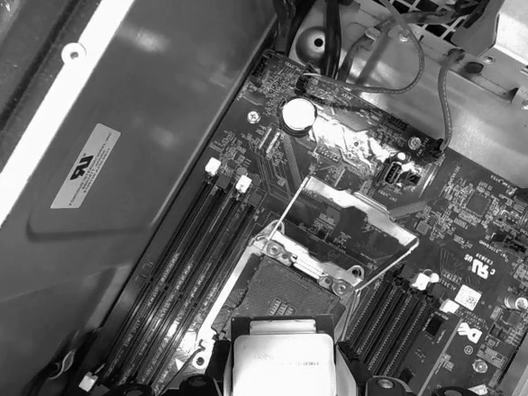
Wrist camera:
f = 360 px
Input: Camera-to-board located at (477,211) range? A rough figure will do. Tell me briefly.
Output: About 9 inches from the camera.
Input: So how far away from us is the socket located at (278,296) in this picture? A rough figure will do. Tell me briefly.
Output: About 8 inches.
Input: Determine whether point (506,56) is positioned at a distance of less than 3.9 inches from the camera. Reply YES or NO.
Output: NO.
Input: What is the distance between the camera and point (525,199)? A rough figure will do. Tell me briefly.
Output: About 8 inches.
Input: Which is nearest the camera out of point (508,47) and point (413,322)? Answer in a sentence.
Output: Pretty sure it's point (508,47).
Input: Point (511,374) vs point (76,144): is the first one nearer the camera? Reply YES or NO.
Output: NO.
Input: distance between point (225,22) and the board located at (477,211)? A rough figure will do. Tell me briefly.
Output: Just about 7 inches.
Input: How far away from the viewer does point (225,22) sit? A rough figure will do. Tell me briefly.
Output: Roughly 6 inches from the viewpoint.
